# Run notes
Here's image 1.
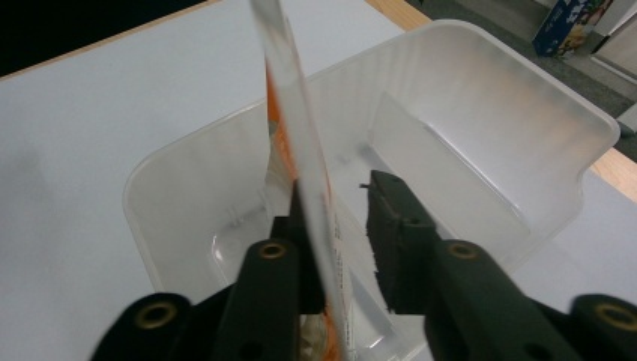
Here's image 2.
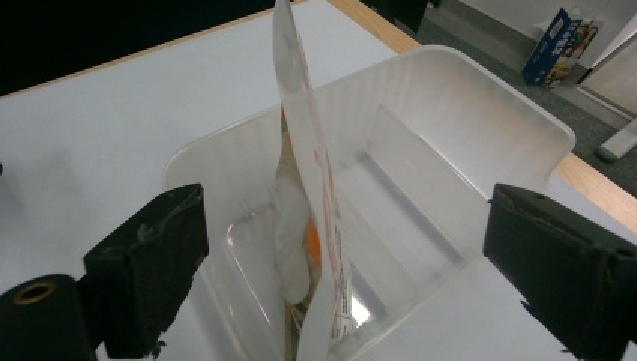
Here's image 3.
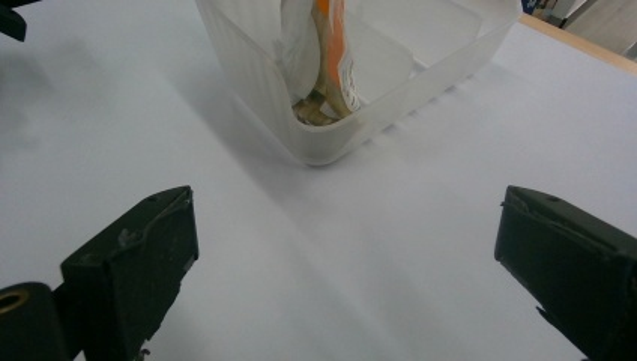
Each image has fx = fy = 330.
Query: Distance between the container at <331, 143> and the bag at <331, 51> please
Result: ~5cm
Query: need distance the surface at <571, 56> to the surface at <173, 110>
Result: ~36cm
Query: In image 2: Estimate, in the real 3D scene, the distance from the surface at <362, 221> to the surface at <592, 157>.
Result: ~127cm
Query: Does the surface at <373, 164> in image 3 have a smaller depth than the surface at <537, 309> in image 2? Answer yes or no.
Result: No
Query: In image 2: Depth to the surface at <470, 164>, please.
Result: ~28cm
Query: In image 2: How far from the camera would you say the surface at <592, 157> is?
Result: ~113cm
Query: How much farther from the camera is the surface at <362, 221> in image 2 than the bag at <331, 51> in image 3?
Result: 8cm
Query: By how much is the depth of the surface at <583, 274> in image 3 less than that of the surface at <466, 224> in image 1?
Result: 15cm
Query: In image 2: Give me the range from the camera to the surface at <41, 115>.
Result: ~32cm
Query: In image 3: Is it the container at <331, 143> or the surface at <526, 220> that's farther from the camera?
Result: The container at <331, 143>
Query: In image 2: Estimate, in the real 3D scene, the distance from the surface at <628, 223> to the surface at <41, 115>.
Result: ~57cm
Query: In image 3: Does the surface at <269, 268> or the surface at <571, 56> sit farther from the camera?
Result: The surface at <571, 56>
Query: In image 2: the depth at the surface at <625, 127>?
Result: ~115cm
